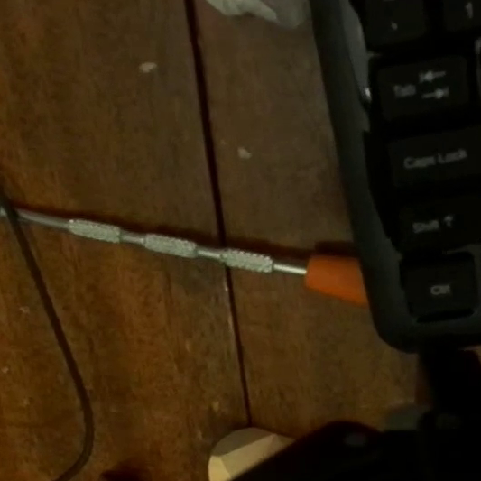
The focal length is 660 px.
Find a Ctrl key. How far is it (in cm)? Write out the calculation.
Position in the image: (438, 282)
Edges: (406, 293), (476, 284)
Apparent span = sqrt((476 - 406)**2 + (293 - 284)**2) = 71 px
Real span ~ 2.1 cm
Depth = focal length * real span / apparent span = 660 * 2.1 / 71 = 19.5 cm
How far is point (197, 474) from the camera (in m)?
0.271
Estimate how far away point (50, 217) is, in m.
0.231
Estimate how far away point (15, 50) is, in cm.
21.3
